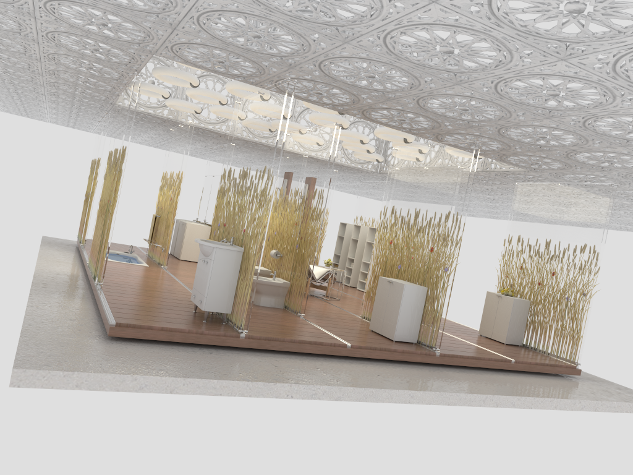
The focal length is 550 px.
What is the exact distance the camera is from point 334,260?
13.8 meters

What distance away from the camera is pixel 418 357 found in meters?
6.43

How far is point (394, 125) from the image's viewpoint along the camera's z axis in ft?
25.0

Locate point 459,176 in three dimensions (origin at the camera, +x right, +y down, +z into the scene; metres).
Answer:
(1.76, -0.75, 6.74)

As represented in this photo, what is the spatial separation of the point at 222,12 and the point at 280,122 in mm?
1246

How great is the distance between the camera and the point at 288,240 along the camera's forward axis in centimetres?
793

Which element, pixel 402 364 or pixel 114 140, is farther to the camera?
pixel 114 140

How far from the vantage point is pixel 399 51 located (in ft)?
15.3

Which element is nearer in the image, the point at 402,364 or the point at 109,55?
the point at 402,364

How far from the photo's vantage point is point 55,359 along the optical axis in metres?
4.14

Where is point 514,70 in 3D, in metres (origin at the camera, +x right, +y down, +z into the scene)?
(1.65, -1.39, 4.57)

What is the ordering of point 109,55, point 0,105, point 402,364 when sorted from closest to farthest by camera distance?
point 402,364 < point 109,55 < point 0,105

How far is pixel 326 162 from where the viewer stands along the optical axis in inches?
285

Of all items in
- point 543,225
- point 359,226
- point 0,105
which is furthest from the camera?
point 0,105

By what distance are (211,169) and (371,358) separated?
7596 mm

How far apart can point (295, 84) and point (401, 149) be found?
2.91 meters

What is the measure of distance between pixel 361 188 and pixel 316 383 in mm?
9388

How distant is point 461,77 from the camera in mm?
5023

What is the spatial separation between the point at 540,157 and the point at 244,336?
499 centimetres

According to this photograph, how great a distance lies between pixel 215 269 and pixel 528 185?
5734 mm

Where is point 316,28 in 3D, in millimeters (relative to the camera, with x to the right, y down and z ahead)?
(3, -1711, 4482)

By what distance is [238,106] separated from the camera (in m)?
6.88

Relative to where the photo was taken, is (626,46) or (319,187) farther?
(319,187)
